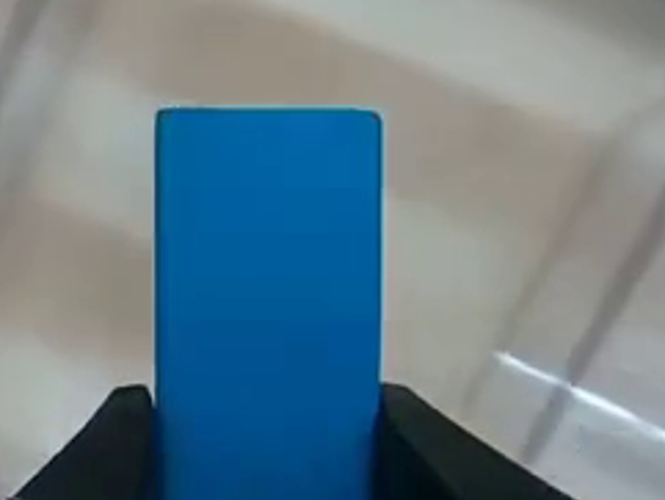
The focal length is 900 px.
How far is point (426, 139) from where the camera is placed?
29.8cm

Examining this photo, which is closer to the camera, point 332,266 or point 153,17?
point 332,266

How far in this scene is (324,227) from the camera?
94mm

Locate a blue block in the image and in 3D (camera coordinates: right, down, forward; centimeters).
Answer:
[269,343], at (-0.7, 1.0, 9.3)

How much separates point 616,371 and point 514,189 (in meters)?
0.066

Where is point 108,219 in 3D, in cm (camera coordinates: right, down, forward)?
(-7.2, -1.0, 28.3)

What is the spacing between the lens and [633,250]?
30.4 centimetres

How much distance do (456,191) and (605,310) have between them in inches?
2.39

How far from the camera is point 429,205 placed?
0.975 ft

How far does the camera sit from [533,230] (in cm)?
30.1

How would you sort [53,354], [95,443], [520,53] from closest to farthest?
[95,443]
[53,354]
[520,53]

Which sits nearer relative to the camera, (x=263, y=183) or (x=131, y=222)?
(x=263, y=183)

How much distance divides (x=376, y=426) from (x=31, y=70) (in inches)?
8.87

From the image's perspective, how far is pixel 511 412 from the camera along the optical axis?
29.6cm

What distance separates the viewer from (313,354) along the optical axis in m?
0.093

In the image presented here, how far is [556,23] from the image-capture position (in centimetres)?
30.6

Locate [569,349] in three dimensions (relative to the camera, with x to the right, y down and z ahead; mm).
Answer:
(74, 32, 300)
